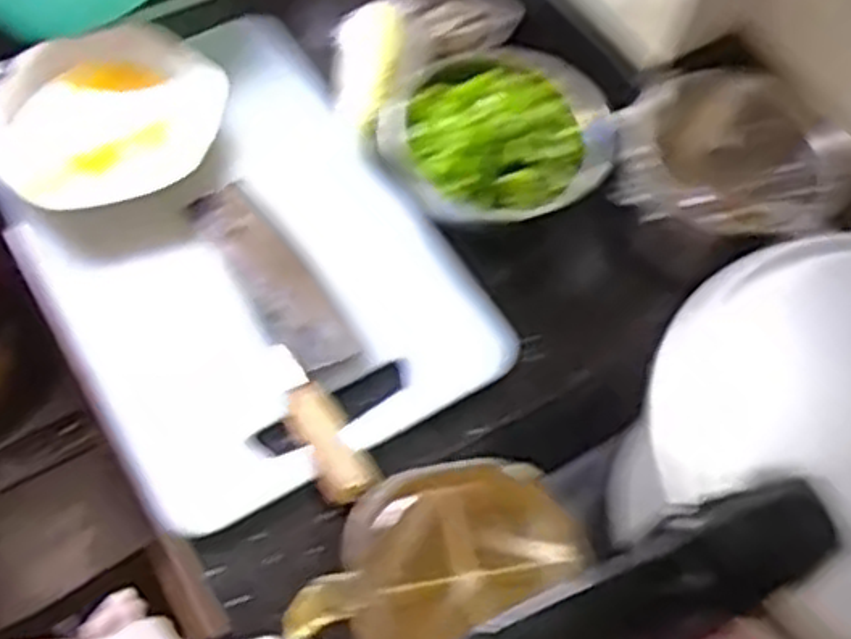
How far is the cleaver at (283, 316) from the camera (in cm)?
78.4
